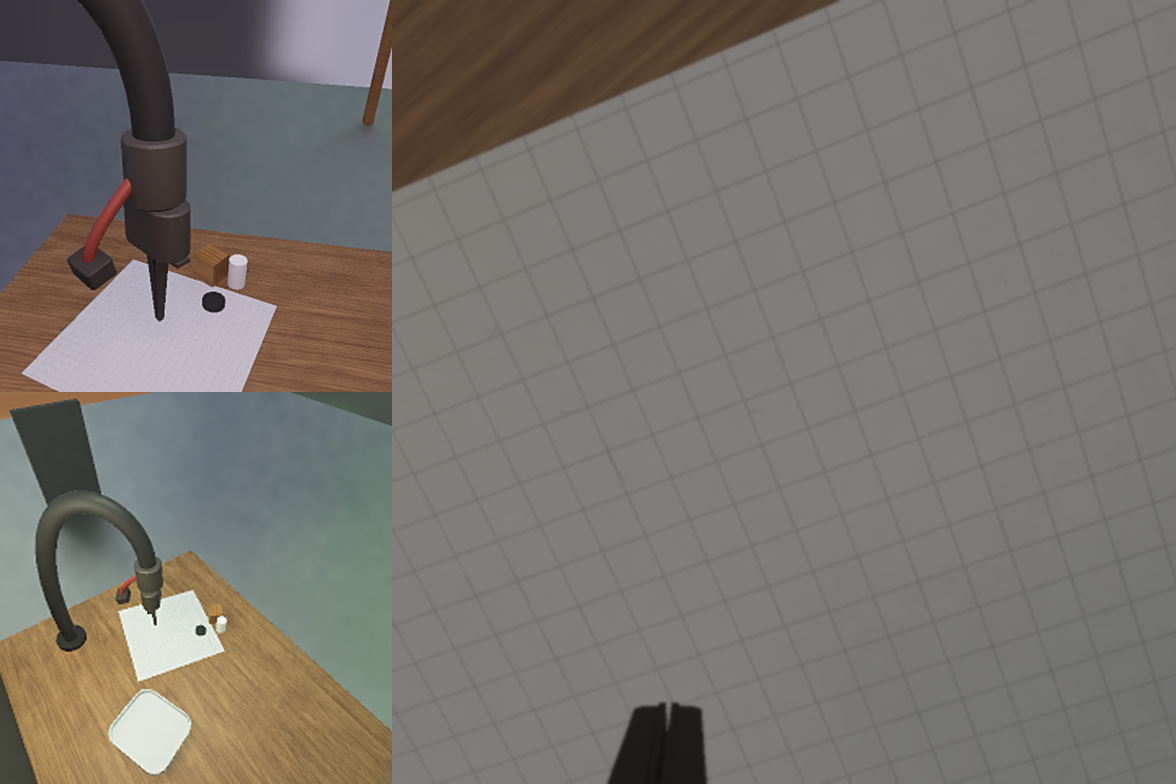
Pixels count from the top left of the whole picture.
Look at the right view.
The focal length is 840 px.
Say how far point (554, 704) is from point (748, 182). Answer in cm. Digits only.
14.2
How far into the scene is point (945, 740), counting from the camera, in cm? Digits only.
22.2
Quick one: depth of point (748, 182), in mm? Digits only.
185
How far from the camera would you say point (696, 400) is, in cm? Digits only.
19.7
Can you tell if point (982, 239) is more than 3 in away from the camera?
Yes
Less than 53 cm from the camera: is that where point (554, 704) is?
Yes
